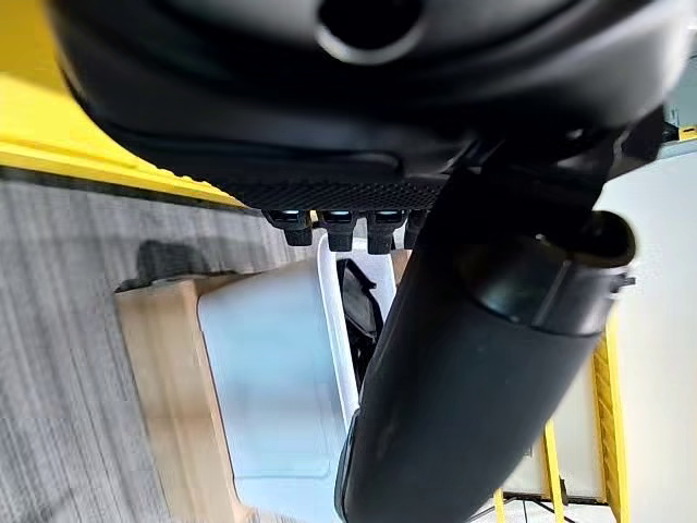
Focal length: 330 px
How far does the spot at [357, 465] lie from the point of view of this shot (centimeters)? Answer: approx. 8.2 cm
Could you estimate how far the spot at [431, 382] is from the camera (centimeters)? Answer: approx. 6.7 cm
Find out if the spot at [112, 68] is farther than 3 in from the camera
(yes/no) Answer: no
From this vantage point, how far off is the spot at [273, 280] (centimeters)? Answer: approx. 56.7 cm
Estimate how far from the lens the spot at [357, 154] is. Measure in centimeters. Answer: approx. 6.0 cm
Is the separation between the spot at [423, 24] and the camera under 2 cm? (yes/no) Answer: no
